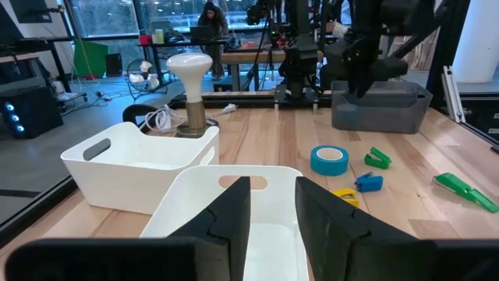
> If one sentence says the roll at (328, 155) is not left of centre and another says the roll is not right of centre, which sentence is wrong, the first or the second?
the second
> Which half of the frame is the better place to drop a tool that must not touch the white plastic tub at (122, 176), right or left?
right
